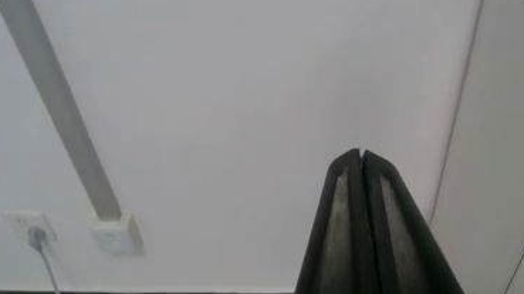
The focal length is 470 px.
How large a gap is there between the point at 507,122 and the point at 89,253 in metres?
0.743

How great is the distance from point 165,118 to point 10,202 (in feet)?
1.112

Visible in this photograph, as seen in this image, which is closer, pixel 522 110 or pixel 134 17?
pixel 522 110

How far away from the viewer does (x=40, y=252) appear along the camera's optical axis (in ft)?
2.848

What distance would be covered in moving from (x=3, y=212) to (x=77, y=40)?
0.387 meters

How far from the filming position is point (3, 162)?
75.9cm

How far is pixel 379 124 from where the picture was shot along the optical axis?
0.636 metres

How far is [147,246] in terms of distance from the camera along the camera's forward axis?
2.807 ft

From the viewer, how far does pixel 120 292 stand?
0.950m

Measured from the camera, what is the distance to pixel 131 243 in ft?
2.695

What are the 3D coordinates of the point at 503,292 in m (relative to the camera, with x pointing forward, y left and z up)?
(0.434, -0.244, -0.146)

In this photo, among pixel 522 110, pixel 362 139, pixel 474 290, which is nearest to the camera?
pixel 522 110

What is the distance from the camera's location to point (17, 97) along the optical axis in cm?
67.6

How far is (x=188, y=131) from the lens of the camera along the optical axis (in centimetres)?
68.1

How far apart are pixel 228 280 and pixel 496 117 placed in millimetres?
608

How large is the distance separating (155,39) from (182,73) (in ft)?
0.170

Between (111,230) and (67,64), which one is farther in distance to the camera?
(111,230)

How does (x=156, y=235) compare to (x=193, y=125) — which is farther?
(x=156, y=235)

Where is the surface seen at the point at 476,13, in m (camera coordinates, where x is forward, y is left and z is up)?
(0.527, -0.249, 0.155)

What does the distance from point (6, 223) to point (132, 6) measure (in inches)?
19.56

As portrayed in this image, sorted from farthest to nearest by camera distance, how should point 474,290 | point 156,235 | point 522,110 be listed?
point 156,235
point 474,290
point 522,110

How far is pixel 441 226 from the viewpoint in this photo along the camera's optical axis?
66.9 centimetres

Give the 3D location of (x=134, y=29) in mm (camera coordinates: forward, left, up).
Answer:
(592, 148, 138)
